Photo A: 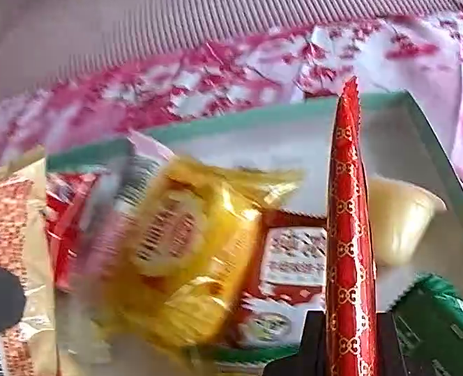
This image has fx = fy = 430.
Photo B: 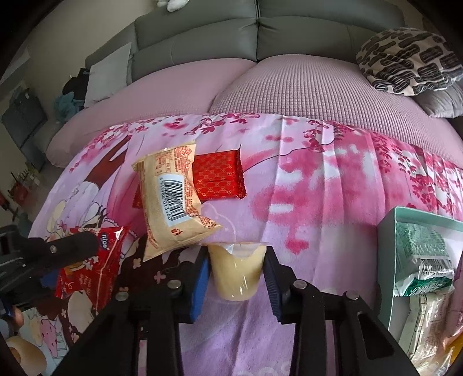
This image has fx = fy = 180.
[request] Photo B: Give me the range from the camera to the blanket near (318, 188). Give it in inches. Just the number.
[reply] 5.8
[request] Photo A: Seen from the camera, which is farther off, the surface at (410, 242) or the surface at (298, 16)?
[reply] surface at (298, 16)
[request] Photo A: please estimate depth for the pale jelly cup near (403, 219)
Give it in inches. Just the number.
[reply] 7.7
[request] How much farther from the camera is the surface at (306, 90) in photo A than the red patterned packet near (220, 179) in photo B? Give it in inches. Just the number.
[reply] 6.5
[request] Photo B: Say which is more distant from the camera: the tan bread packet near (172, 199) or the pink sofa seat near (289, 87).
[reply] pink sofa seat
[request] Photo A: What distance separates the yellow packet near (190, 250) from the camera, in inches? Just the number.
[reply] 7.2
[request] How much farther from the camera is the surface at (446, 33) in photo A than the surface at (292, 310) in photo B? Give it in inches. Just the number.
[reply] 11.0
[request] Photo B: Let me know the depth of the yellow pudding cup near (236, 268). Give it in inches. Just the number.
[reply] 3.6
